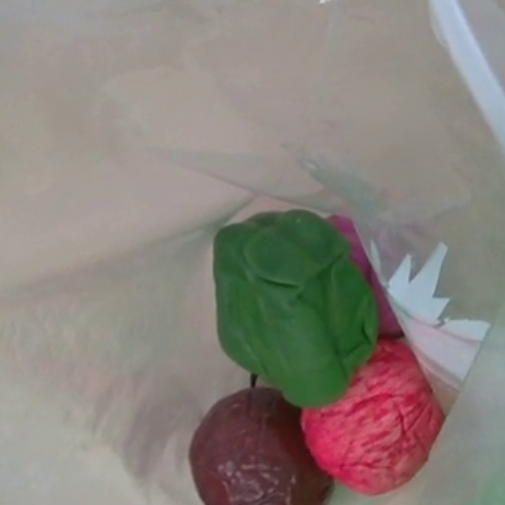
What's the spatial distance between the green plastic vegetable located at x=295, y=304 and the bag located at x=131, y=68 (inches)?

10.9

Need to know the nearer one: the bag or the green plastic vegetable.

green plastic vegetable

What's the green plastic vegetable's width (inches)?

3.0

